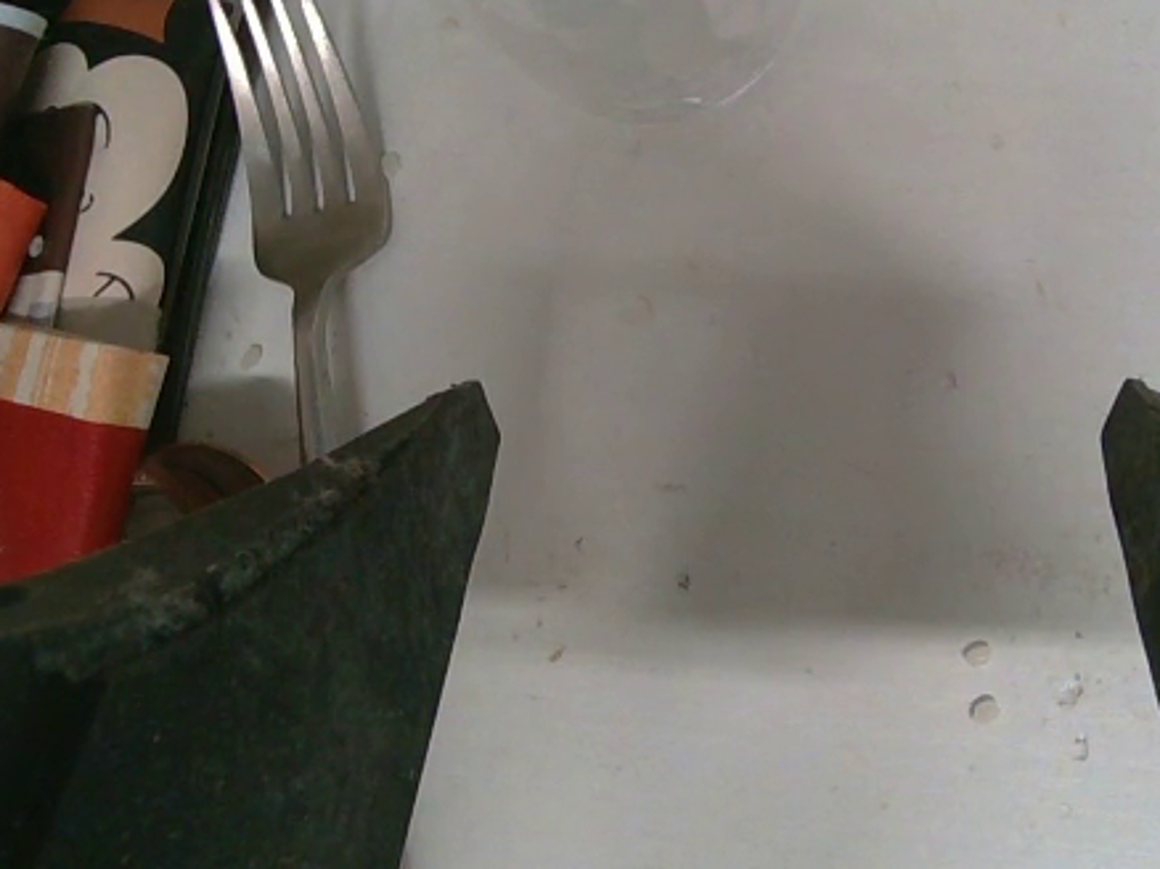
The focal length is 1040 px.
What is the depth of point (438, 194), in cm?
20.0
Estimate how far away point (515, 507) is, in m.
0.184
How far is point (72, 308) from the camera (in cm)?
18.3
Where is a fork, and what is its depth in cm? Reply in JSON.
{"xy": [308, 152], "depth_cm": 20.0}
